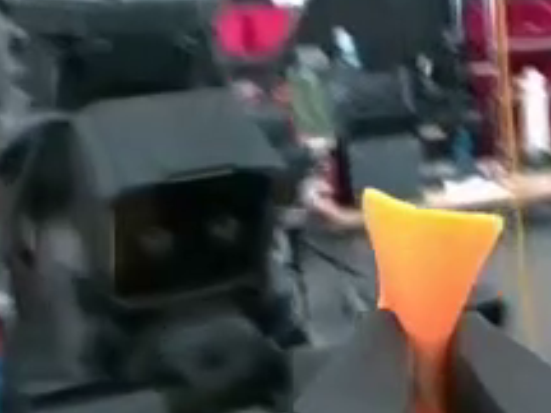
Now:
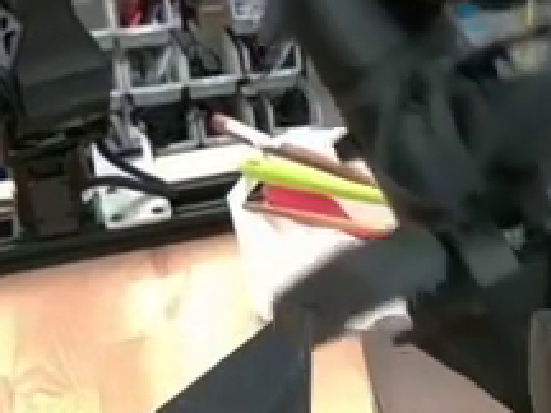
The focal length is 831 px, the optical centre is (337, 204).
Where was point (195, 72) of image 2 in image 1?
hidden
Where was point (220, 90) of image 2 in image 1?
hidden
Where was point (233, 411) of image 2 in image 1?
on the gripper
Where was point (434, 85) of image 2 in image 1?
moved
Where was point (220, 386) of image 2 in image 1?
on the gripper
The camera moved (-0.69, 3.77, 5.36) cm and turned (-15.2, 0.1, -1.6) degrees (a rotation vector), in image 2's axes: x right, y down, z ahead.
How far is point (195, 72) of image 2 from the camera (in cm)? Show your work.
Same point in image 1: hidden, so can't triangulate
Depth ≈ 228.7 cm
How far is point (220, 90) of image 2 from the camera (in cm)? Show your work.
Same point in image 1: hidden, so can't triangulate
Depth ≈ 226.9 cm
